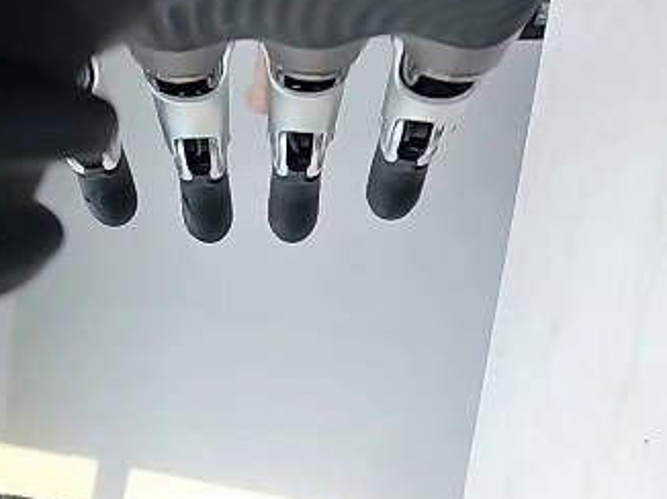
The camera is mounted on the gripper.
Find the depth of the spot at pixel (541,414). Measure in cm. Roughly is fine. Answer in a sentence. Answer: In this image, the depth of the spot at pixel (541,414) is roughly 71 centimetres.
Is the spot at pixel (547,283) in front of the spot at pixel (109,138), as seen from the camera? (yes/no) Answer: No
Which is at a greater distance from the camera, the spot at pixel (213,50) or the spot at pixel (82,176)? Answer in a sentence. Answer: Of the spot at pixel (213,50) and the spot at pixel (82,176), the one farther from the camera is the spot at pixel (82,176).
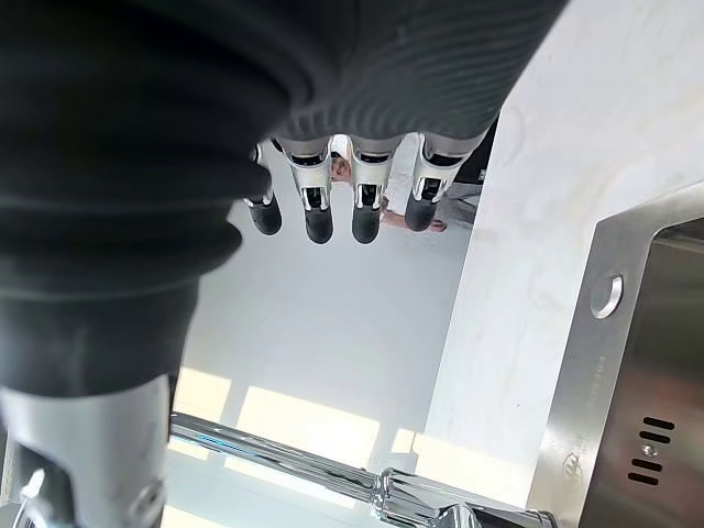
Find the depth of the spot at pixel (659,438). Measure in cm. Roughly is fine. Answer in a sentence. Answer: In this image, the depth of the spot at pixel (659,438) is roughly 26 centimetres.
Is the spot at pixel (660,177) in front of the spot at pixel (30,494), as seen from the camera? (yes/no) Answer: No
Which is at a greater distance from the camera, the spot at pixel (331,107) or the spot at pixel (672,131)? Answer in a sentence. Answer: Of the spot at pixel (331,107) and the spot at pixel (672,131), the one farther from the camera is the spot at pixel (672,131).
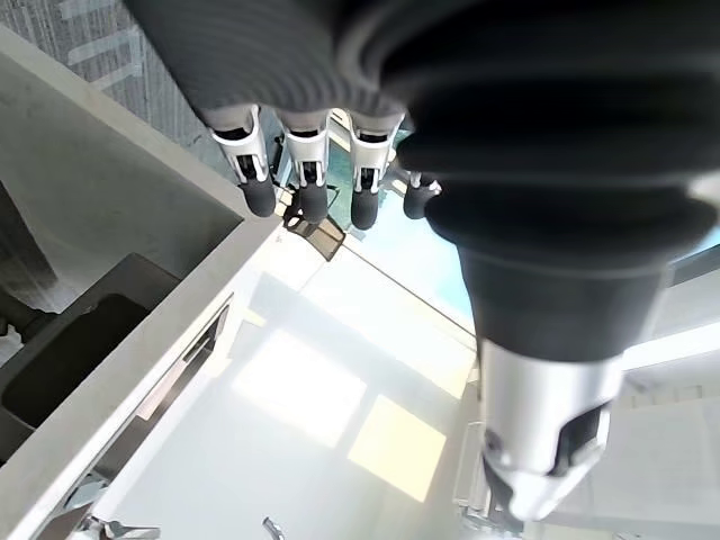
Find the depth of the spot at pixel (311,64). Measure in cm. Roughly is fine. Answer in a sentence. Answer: In this image, the depth of the spot at pixel (311,64) is roughly 8 centimetres.
